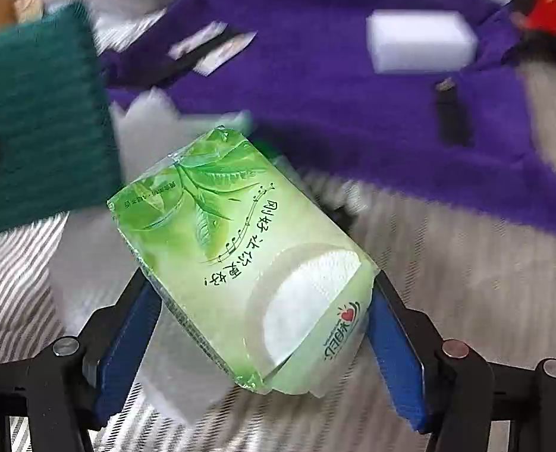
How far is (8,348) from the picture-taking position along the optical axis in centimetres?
18.5

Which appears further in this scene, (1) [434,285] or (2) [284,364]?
(1) [434,285]

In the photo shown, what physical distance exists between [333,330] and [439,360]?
0.032 metres

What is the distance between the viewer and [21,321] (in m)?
0.195

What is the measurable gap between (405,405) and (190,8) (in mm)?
395

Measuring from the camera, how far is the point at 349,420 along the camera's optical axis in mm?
152

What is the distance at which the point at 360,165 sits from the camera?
0.679ft

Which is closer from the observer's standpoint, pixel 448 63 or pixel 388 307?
pixel 388 307

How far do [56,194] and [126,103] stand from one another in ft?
0.422

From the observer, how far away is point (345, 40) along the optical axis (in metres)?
0.294

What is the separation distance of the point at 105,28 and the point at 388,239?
1.483 ft

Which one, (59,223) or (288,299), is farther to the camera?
(59,223)

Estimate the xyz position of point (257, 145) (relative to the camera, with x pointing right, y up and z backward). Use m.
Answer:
(-0.012, 0.047, -0.209)

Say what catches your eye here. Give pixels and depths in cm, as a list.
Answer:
- striped bed [541, 311]: 15.9 cm
- green tissue pack [242, 263]: 10.3 cm

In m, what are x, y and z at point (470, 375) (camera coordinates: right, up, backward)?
(0.042, -0.034, -0.067)

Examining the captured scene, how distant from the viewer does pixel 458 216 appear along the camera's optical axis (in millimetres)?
197

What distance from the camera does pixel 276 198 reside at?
11.0 cm

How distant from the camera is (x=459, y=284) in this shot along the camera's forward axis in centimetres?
17.8
